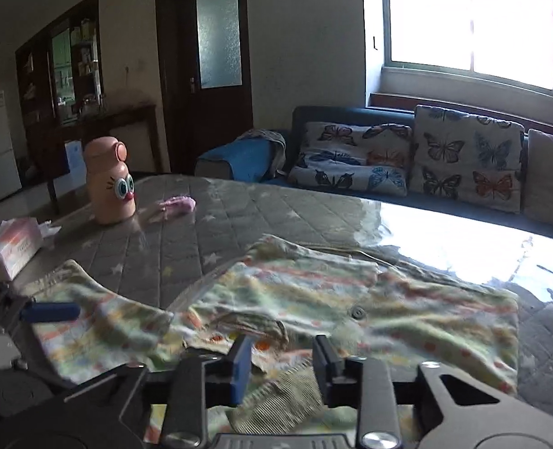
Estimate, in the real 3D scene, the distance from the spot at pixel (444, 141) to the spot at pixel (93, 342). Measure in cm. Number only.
167.0

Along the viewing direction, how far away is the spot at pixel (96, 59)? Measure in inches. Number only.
113.9

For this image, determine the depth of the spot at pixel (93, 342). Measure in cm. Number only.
27.9

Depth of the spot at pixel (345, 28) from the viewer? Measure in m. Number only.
1.718

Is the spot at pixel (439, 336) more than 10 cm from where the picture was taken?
Yes

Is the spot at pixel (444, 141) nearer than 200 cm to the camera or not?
Yes

